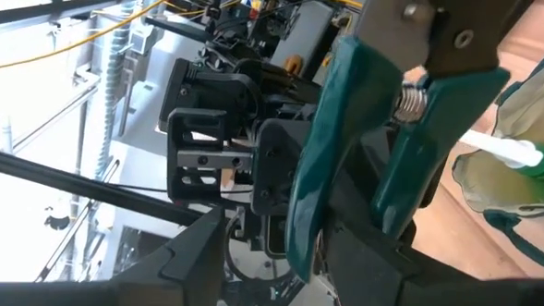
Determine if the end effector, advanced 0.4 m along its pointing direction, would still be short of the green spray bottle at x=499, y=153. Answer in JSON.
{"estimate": false}
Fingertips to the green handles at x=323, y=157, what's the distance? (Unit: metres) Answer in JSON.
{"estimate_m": 0.029}
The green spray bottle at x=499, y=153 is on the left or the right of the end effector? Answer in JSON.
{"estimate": "right"}
